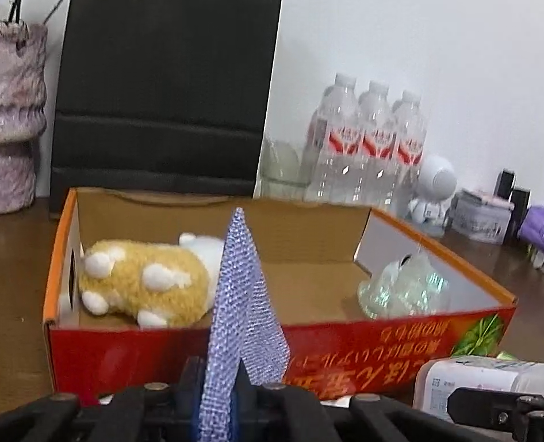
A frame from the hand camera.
Tell me how far into the scene the surface at 115,158 sits, measured from the camera. -> 48.5 cm
Find the distance between the surface at 125,209 and the surface at 538,138. -> 89.0 cm
What depth does the camera see the surface at 314,95 at? -> 65.8 cm
Is the surface at 125,209 or is the surface at 538,138 the farther one from the camera? -> The surface at 538,138
